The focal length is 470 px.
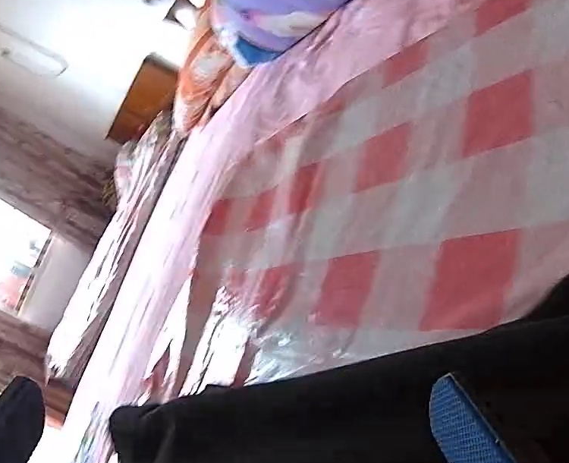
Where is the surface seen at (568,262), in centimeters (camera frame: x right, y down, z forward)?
(13.8, 1.4, 19.6)

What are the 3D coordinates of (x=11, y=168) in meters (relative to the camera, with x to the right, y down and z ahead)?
(-2.579, -0.630, 3.886)

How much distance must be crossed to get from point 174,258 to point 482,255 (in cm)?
104.0

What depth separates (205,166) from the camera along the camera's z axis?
1438mm

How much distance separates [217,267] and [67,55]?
3046 millimetres

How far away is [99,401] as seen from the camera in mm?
1262

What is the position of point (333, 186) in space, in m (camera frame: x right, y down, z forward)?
(0.047, -0.043, 0.446)

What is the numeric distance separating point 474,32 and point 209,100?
150.2 centimetres

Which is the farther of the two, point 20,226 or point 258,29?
point 20,226

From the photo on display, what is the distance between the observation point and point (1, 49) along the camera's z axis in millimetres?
3048

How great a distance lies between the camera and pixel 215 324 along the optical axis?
55.1cm

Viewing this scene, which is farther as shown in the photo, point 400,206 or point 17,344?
point 17,344

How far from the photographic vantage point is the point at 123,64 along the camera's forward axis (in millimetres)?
2883

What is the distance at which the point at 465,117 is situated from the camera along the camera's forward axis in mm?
313

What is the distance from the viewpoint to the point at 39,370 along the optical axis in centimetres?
369.4

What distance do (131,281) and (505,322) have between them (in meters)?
1.56

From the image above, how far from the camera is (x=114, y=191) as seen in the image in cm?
423.4

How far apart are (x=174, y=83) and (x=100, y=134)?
1427 mm

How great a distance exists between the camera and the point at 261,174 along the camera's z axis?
25.39 inches

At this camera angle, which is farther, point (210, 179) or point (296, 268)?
point (210, 179)

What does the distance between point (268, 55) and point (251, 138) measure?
314 mm

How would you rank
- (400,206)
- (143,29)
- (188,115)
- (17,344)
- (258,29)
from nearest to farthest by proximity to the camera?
(400,206) → (258,29) → (188,115) → (143,29) → (17,344)

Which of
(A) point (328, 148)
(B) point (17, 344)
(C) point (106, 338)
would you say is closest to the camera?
(A) point (328, 148)
